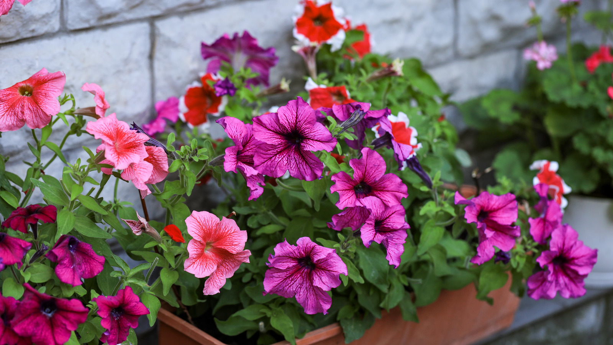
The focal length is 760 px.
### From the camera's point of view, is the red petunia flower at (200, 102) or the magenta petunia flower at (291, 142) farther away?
The red petunia flower.

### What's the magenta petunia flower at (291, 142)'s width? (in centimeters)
7.0 cm.

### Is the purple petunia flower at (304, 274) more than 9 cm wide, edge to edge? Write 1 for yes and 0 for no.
0

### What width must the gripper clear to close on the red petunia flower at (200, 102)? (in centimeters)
6.0 cm.

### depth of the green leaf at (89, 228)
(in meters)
0.647 m.

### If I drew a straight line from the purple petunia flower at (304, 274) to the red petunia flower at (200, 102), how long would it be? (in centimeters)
29.7 cm.

